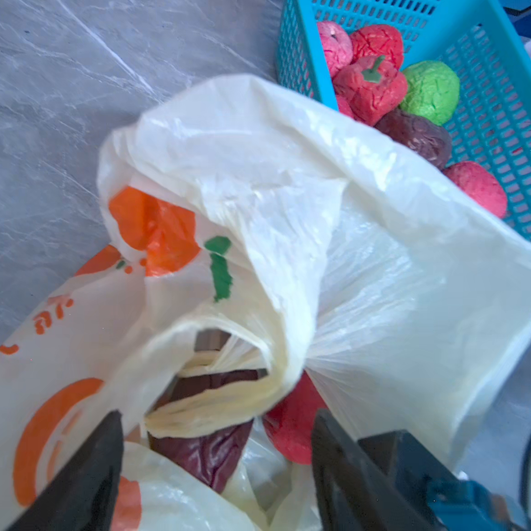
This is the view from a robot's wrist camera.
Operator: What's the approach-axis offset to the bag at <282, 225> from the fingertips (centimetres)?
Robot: Around 3.6 centimetres.
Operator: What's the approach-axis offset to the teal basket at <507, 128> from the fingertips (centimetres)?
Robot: Around 28.3 centimetres.
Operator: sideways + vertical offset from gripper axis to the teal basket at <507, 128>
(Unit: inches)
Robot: Right 12.0 inches and up 2.1 inches.
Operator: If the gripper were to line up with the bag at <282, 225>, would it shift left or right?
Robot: Right.
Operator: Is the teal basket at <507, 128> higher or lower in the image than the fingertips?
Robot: Higher.
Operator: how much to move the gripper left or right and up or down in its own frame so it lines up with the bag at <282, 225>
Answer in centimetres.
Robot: Right 2.1 centimetres and up 4.9 centimetres.
